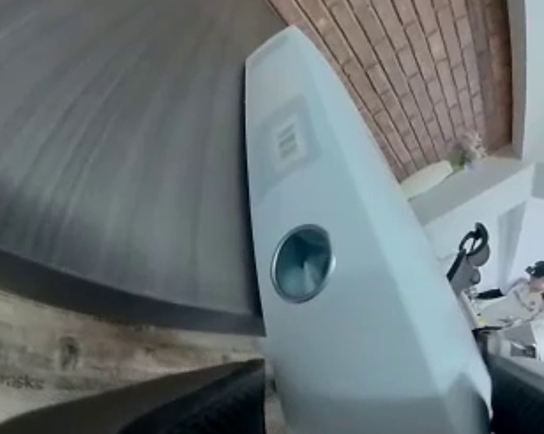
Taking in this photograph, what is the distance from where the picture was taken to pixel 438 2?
2.010 ft

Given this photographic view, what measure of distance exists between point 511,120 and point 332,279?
1531 mm

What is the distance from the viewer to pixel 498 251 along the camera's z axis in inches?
95.02

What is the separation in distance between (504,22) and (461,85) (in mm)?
308

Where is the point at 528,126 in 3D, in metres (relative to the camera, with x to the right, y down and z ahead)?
(1.113, -0.461, 0.803)

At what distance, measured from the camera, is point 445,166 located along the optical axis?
2.477ft

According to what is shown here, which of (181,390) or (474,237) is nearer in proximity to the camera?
(181,390)

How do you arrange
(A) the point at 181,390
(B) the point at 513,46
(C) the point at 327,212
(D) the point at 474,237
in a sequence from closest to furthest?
(A) the point at 181,390, (C) the point at 327,212, (B) the point at 513,46, (D) the point at 474,237

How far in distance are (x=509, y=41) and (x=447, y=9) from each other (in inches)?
13.38

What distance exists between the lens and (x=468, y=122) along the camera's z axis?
3.234ft

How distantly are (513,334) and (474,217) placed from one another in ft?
4.554

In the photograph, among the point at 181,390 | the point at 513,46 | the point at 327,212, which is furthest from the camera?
the point at 513,46

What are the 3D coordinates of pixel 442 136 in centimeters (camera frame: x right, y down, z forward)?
(76.8, -40.4, 105.6)

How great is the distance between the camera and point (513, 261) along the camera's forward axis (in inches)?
91.28

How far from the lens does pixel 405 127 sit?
3.351ft

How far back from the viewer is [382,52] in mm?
769

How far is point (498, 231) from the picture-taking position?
79.87 inches

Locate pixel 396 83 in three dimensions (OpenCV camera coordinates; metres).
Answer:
(0.419, -0.508, 0.860)

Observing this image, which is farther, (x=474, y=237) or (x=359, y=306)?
(x=474, y=237)

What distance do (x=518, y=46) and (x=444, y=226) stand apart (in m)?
1.030

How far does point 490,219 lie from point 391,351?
5.988 ft

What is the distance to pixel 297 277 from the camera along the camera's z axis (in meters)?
0.115

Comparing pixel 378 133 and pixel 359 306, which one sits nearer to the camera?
pixel 359 306
